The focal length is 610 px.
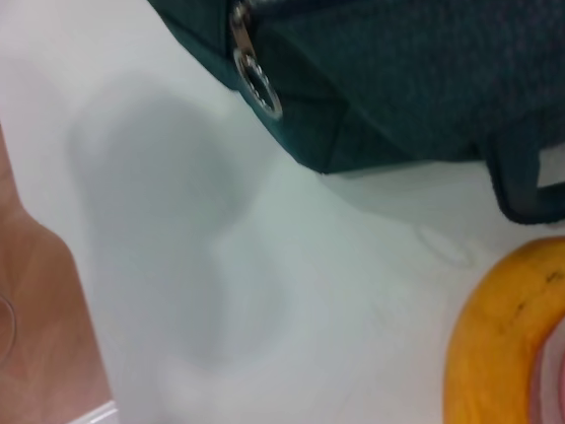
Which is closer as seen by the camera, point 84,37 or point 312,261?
point 312,261

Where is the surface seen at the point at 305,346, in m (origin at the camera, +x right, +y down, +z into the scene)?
(0.012, 0.068, 0.310)

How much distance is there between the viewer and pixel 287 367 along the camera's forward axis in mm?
312

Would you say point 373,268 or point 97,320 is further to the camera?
point 97,320

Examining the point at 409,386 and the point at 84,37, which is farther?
the point at 84,37

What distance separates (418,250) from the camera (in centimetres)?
29.8

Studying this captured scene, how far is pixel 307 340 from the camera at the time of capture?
1.019 feet

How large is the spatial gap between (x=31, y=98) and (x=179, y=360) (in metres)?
0.222

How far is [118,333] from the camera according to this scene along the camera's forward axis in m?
0.360

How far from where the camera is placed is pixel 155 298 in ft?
1.163

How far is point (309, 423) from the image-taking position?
30.0 cm

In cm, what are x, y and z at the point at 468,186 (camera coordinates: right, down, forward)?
(9.1, -1.3, 29.8)

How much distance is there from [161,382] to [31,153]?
0.617 feet

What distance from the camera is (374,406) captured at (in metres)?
0.289

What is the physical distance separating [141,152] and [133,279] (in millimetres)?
79

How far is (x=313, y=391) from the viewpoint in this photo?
303mm
